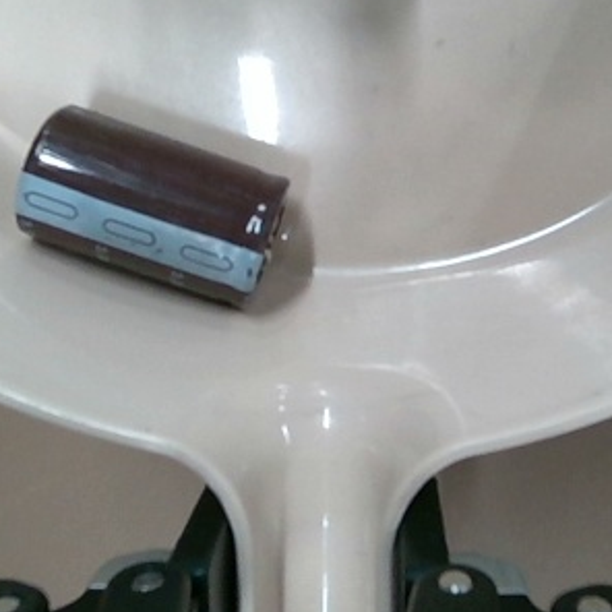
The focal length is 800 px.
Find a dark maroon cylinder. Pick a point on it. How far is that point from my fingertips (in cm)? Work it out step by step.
Where the fingertips would meet: pixel (320, 551), depth ≈ 16.4 cm
Dark maroon cylinder: pixel (154, 205), depth ≈ 24.1 cm
Ahead = object depth - fingertip depth = 24.1 - 16.4 = 7.7 cm
Right of the fingertips ≈ -5.5 cm
Down from the fingertips ≈ -7.5 cm
Distance = sqrt(ahead^2 + right^2 + down^2) = sqrt(7.7^2 + (-5.5)^2 + (-7.5)^2) = 12.1 cm
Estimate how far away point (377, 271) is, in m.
0.272
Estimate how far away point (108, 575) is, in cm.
12.4
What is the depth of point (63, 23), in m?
0.242
